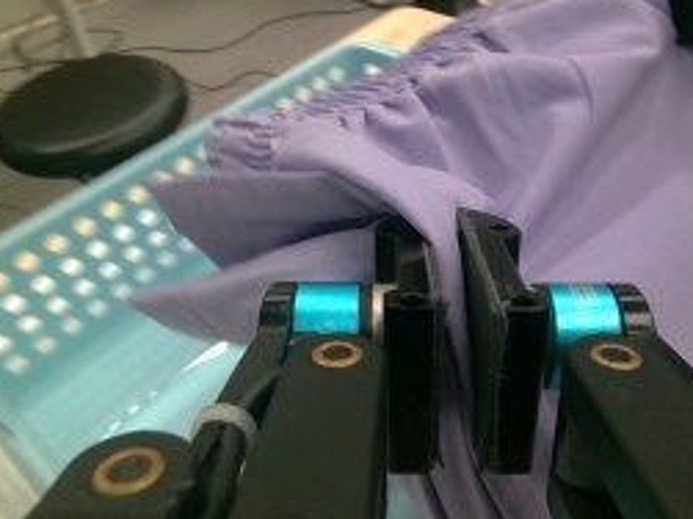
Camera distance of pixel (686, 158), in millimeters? 158 millimeters
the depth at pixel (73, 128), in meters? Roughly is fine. 0.93 meters
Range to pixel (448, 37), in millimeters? 168 millimeters
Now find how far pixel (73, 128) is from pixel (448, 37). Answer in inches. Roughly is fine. 35 inches
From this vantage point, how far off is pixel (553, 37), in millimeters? 165 millimeters
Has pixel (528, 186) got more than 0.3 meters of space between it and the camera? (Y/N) N
